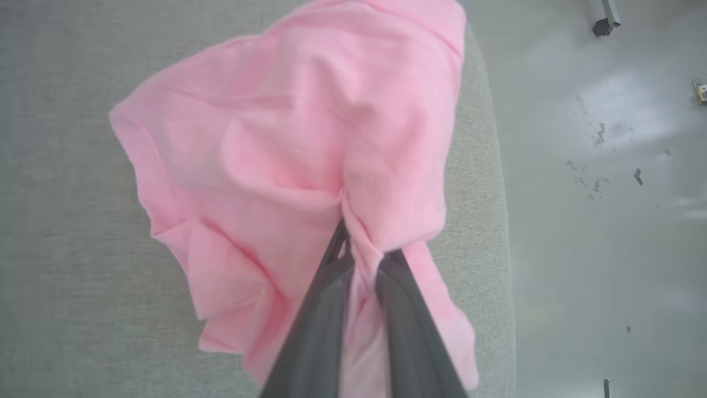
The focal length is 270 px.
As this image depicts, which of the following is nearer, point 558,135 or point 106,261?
point 106,261

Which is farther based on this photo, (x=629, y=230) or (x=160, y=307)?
(x=629, y=230)

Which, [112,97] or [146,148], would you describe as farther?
[112,97]

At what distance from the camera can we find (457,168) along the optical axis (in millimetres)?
245

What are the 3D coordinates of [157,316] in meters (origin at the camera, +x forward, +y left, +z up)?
(0.156, 0.115, -0.070)

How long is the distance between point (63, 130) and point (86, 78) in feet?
0.121

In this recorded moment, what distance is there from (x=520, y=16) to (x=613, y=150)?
0.543m

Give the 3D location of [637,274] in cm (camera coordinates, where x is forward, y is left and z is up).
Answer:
(80.9, -86.7, -23.8)

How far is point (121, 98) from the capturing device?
17.0 cm

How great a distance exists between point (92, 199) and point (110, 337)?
0.080m

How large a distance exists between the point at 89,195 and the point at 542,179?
0.933 m

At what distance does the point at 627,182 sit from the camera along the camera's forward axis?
878 millimetres

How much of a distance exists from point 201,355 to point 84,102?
17.2 centimetres

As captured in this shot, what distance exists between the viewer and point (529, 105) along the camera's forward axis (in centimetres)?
82.4

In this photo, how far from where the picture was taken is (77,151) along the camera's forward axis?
15.7 cm

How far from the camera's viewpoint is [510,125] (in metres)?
0.784

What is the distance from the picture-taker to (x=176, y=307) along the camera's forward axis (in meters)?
0.160

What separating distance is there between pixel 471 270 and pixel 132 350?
243 mm

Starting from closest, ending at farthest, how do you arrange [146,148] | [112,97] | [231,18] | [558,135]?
1. [146,148]
2. [112,97]
3. [231,18]
4. [558,135]

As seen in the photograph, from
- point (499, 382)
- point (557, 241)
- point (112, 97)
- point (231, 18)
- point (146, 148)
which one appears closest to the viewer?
point (146, 148)

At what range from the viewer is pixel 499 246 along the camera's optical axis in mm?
247

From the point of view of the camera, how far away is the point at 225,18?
0.204m

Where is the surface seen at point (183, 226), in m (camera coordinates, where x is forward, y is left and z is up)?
(0.141, 0.089, -0.015)
